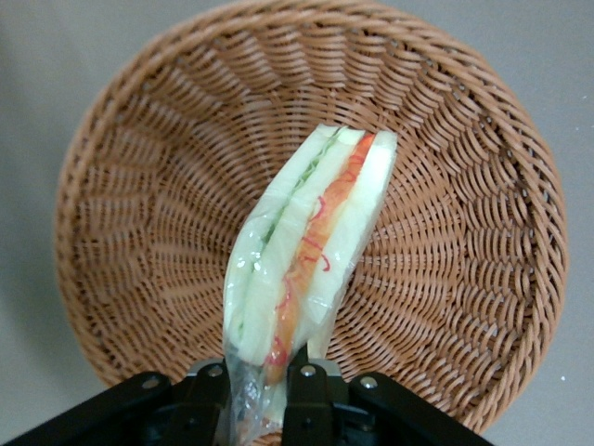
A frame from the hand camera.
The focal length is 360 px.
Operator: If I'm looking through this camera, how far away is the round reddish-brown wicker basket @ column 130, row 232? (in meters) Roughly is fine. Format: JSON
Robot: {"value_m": 0.25}
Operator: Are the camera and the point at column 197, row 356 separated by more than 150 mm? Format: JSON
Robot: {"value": true}
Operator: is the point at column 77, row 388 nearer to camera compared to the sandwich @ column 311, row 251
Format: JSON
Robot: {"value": false}
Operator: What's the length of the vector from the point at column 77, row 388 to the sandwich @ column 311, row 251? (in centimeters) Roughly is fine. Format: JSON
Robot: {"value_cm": 27}
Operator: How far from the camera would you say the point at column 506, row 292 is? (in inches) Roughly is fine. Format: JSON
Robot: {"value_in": 8}
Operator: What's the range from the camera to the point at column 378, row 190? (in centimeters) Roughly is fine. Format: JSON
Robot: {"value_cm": 17}
